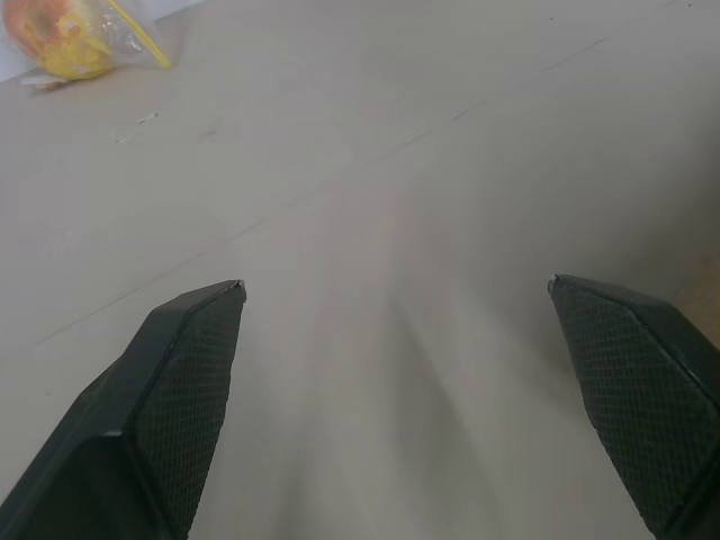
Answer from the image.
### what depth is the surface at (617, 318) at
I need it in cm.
7.6cm.

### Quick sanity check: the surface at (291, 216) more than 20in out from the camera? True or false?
false

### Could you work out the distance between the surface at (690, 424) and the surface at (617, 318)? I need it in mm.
Somewhere around 20mm.

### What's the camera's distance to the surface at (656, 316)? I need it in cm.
Maybe 7.1cm.

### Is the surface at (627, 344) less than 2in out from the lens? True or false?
false

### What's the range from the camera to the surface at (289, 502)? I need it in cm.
Somewhere near 13.4cm.

